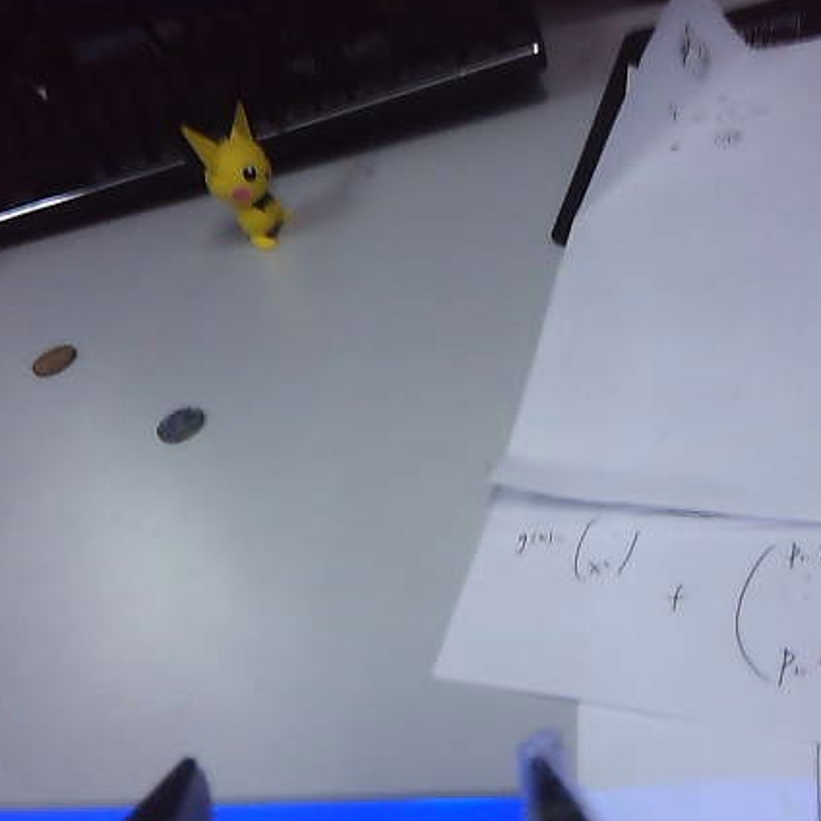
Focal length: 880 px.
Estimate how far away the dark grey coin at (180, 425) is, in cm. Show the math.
Physical size ≈ 2.0 cm
Opposite edges: (158, 437), (204, 413)
Size in pixels = √((204 - 158)² + (437 - 413)²) = 52 px
Depth = focal length × physical size / size in pixels = 880 × 2.0 / 52 = 33.8 cm
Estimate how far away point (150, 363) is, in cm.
38.0
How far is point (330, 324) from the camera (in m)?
0.366
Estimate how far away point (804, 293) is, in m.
0.302
